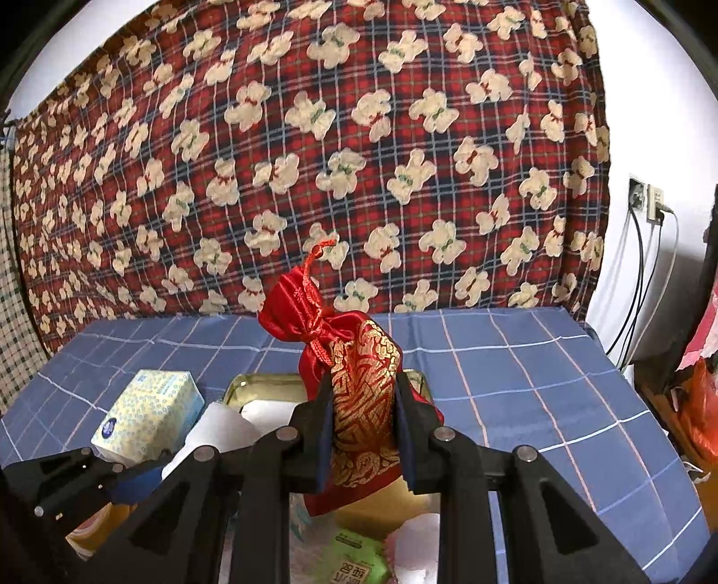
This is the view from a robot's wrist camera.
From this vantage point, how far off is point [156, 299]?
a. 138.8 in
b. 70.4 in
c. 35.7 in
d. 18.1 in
d
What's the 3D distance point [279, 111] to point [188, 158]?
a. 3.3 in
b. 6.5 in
b
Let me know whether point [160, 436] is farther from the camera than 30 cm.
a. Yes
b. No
b
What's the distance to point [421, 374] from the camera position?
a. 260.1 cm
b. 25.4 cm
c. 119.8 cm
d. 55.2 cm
b
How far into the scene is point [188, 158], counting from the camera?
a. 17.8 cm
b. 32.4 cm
b
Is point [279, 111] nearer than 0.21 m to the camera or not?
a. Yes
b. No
b
